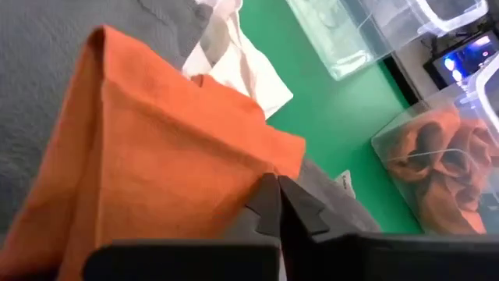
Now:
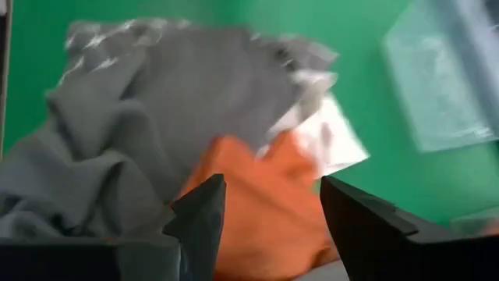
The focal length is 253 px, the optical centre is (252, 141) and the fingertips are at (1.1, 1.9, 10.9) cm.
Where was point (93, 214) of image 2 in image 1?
out of view
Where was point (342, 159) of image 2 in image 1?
[272, 102]
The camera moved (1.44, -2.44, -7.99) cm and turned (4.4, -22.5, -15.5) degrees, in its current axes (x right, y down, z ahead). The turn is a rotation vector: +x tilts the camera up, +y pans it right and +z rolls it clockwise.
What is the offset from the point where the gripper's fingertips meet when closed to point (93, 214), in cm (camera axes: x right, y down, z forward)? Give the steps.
Match in image 1: out of view, so can't triangulate
Depth ≈ 17.6 cm
Right of the camera = (x − centre x) × depth ÷ focal length = (93 − 252) × 17.6 ÷ 253 = -11.1 cm
Down from the camera = (y − centre y) × depth ÷ focal length = (214 − 141) × 17.6 ÷ 253 = 5.1 cm
Offset = (right, down, depth) − fingertips = (-11.1, 5.1, 17.6) − (1.1, 1.9, 10.9) = (-12.2, 3.2, 6.7) cm
Between the fingers? no
